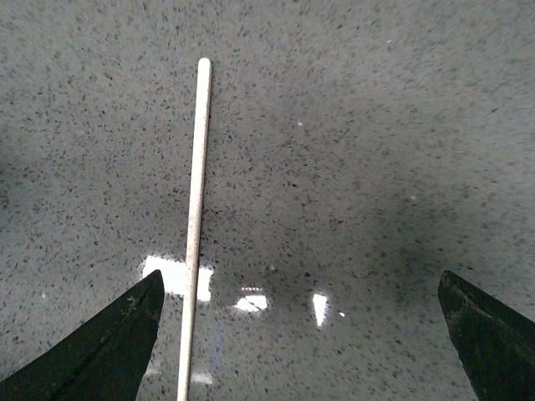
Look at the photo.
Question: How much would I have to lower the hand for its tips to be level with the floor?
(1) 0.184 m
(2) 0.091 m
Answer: 2

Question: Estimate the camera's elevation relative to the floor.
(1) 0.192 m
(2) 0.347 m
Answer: 1

